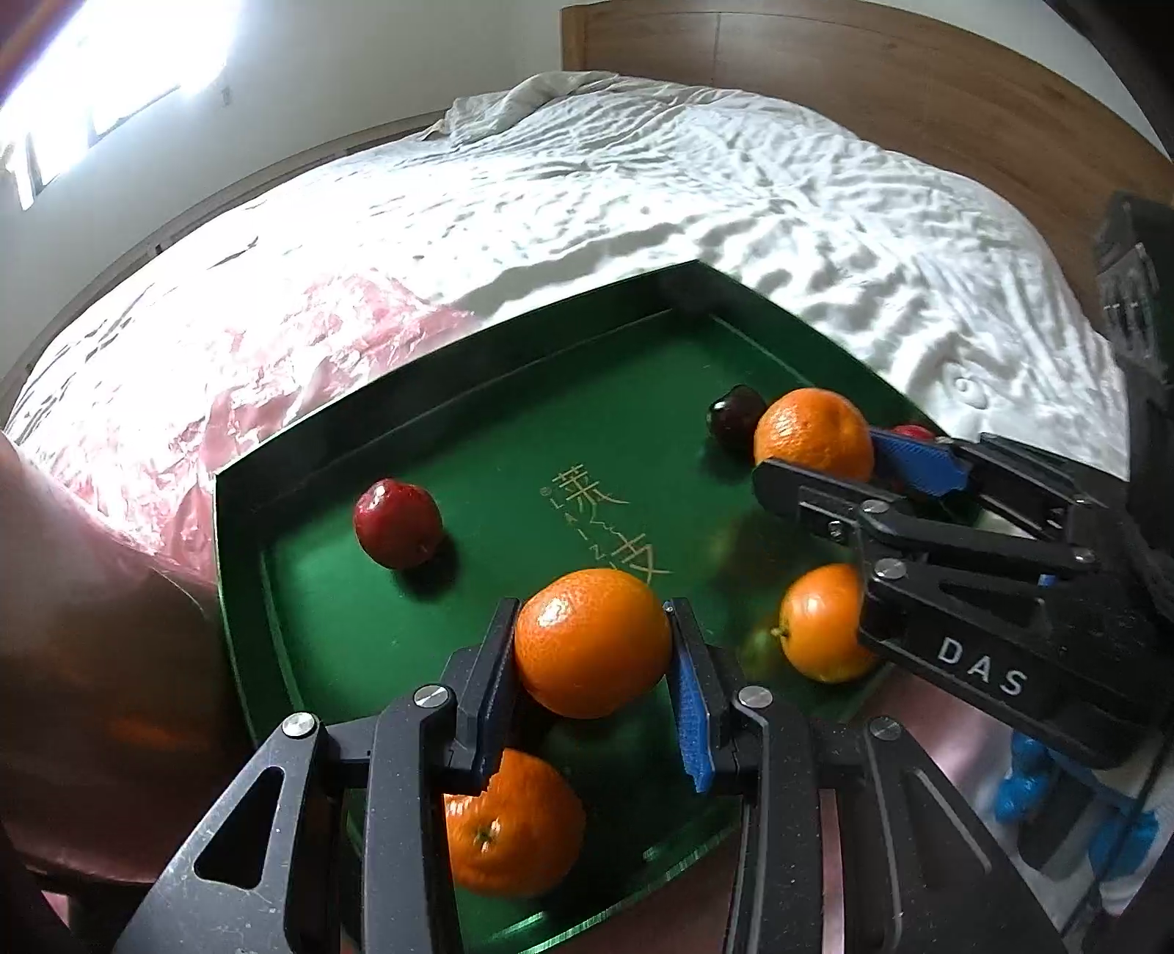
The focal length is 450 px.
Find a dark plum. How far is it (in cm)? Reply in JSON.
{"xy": [734, 414], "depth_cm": 18.7}
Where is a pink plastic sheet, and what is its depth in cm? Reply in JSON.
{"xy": [219, 382], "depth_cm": 21.8}
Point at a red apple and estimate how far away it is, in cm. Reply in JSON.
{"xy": [398, 523], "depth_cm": 15.0}
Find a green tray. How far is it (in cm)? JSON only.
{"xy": [513, 382], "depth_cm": 22.9}
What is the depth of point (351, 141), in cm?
114.9
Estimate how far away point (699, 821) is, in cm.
11.1
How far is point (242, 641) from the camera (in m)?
0.121
